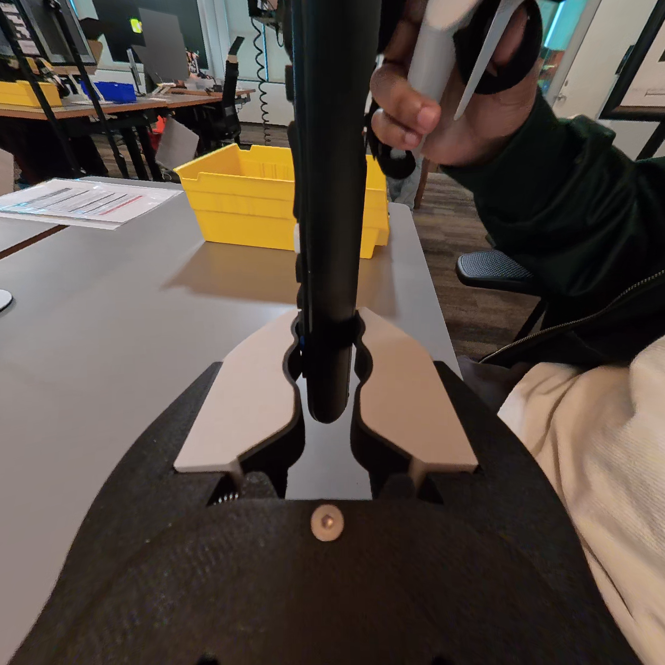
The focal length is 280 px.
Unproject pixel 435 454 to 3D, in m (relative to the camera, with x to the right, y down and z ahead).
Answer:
(0.024, 0.028, 0.065)

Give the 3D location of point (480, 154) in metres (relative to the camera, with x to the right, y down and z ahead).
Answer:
(0.114, -0.137, 0.215)

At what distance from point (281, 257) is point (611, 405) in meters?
0.40

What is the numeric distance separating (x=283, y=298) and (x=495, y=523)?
31.1cm

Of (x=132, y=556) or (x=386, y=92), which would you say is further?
(x=386, y=92)

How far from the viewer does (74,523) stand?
16.4 centimetres

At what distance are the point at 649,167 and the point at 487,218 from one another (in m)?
0.12

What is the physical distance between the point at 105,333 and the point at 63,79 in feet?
9.81

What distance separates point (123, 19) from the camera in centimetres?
413.8

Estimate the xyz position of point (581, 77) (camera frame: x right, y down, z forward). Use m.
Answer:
(2.242, -2.298, 2.517)

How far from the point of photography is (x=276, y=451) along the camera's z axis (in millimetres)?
68

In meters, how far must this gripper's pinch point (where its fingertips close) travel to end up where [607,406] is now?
0.27

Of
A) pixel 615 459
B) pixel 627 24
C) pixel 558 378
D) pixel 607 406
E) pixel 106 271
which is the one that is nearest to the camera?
pixel 615 459

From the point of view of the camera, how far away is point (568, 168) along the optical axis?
0.21 metres

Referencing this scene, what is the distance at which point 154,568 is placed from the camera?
0.146 feet

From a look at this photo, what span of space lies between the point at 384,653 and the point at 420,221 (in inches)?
112.00

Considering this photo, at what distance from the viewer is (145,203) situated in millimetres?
545

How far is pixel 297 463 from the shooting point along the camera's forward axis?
0.20 metres

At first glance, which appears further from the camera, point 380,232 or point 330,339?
point 380,232

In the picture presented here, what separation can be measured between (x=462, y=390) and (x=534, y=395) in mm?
271

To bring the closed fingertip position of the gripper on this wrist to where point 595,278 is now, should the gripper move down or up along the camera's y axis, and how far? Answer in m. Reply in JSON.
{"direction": "up", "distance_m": 0.038}

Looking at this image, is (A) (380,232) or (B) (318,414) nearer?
(B) (318,414)

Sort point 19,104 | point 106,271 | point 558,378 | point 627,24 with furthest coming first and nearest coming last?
point 627,24 → point 19,104 → point 106,271 → point 558,378

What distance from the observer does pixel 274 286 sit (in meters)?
0.36

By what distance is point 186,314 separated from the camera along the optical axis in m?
0.31

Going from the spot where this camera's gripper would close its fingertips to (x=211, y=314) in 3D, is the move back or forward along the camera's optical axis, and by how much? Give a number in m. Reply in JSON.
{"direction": "forward", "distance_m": 0.168}

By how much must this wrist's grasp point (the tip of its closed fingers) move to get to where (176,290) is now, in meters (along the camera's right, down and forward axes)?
(-0.190, -0.042, 0.197)
